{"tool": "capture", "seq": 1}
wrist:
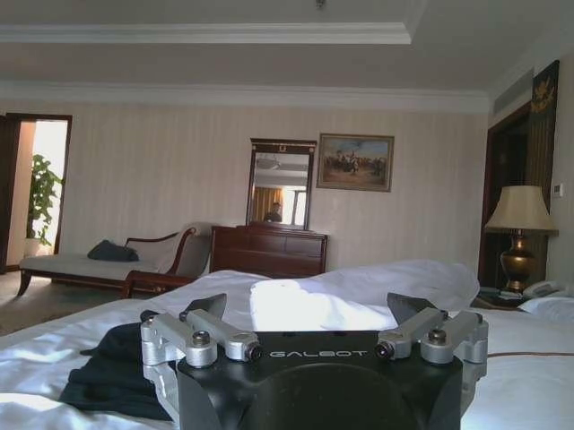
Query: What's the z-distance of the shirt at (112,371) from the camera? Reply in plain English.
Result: Roughly 0.54 m from the viewpoint.
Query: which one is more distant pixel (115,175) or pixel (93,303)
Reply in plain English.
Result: Pixel (115,175).
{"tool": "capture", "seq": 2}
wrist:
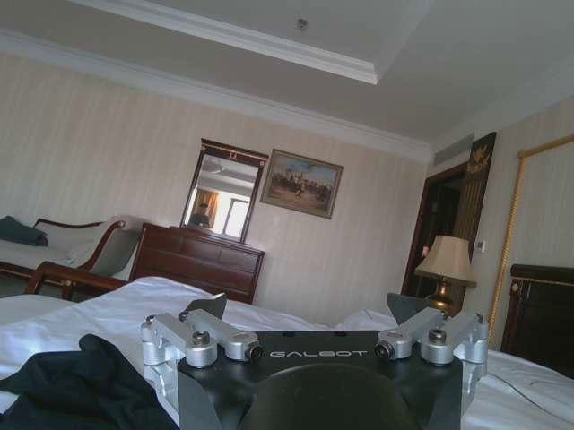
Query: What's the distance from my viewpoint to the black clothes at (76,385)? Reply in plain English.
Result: I'd say 0.52 m.
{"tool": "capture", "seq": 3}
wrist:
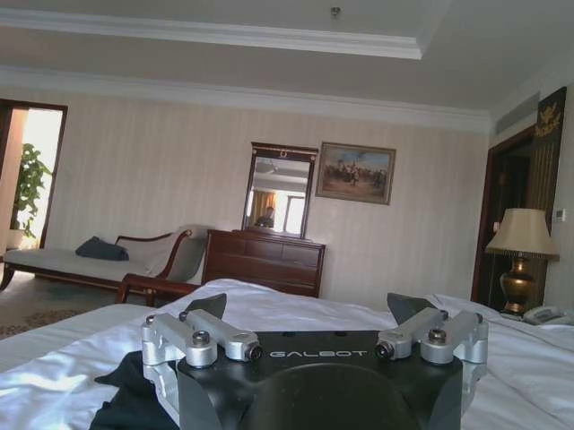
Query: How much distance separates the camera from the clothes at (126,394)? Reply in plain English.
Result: The depth is 0.50 m.
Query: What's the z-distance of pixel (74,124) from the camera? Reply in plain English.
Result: Somewhere near 3.99 m.
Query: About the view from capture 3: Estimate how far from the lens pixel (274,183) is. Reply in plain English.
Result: Approximately 3.71 m.
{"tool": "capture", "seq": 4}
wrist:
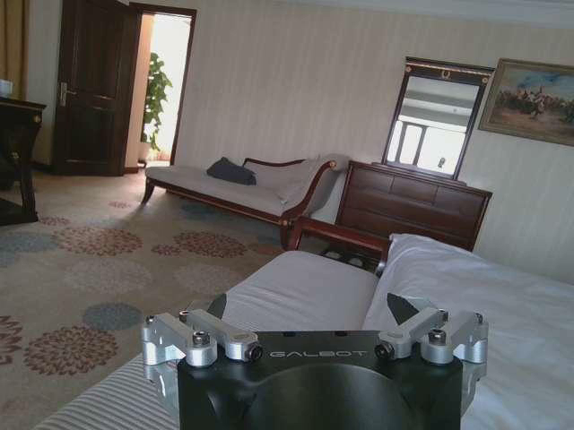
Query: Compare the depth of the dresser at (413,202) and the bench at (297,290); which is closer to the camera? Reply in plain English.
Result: The nearer one is the bench.
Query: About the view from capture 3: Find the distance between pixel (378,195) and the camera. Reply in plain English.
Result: Estimated at 3.61 m.
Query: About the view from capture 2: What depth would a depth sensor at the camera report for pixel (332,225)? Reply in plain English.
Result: Approximately 3.70 m.
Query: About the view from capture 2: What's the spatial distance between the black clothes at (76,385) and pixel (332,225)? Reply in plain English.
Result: 3.28 m or so.
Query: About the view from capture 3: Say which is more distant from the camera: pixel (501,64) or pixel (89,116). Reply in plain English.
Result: The more distant is pixel (89,116).
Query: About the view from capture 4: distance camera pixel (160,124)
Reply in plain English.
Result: Estimated at 4.88 m.
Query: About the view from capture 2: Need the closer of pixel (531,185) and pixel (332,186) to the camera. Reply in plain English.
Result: That's pixel (531,185).
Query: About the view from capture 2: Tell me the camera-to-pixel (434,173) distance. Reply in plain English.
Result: That's 3.62 m.
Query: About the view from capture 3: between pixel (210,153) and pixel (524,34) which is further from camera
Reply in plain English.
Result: Pixel (210,153), it's more distant.
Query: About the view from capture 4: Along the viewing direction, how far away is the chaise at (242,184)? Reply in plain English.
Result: It's about 3.45 m away.
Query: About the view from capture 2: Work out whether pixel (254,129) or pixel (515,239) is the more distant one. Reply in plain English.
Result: Pixel (254,129) is deeper.
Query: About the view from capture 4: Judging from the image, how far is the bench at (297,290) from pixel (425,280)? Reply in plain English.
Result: Straight line: 0.40 m.
